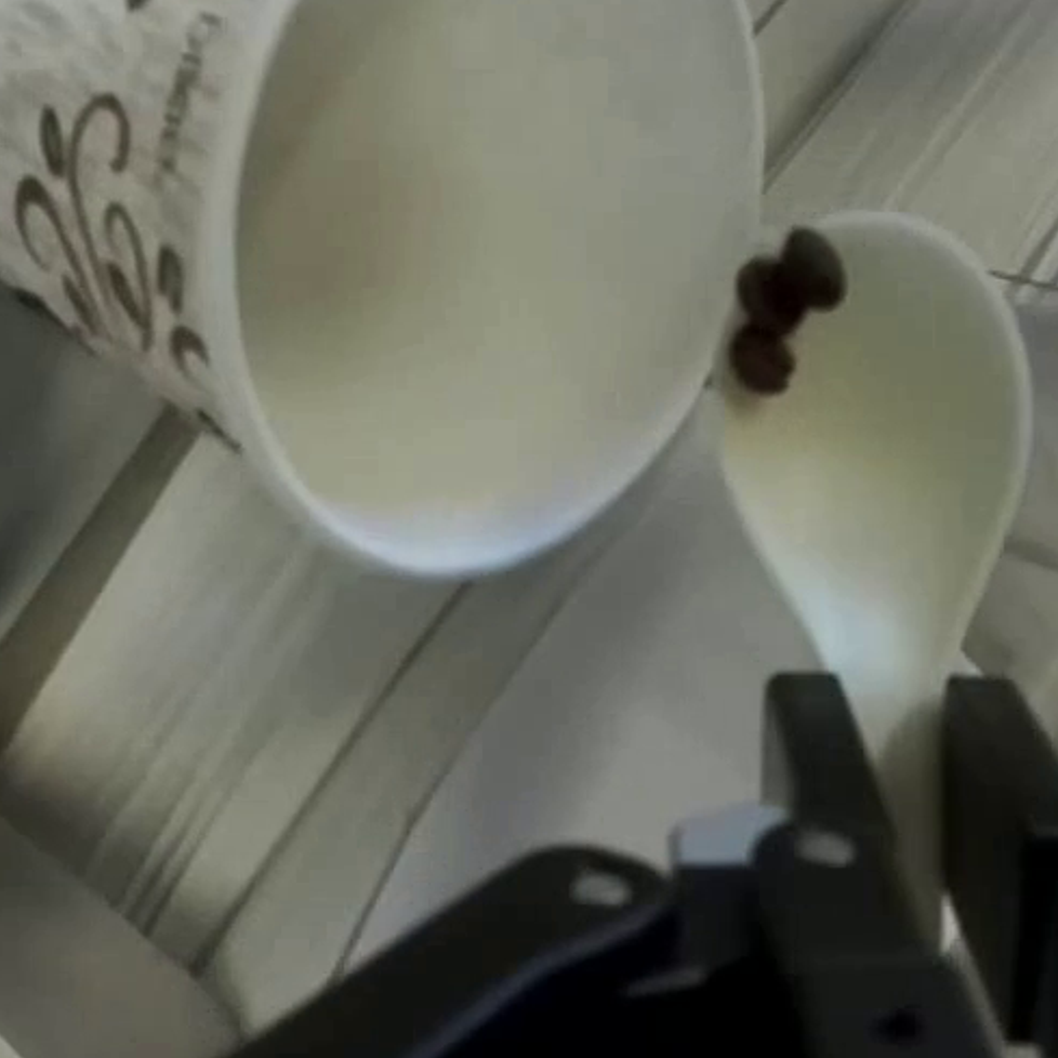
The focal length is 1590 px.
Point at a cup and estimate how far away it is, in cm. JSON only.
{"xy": [332, 104], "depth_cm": 25.9}
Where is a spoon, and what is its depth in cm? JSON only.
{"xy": [879, 455], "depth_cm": 19.1}
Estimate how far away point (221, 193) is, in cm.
15.5
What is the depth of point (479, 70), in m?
0.231
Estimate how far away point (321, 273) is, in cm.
25.5
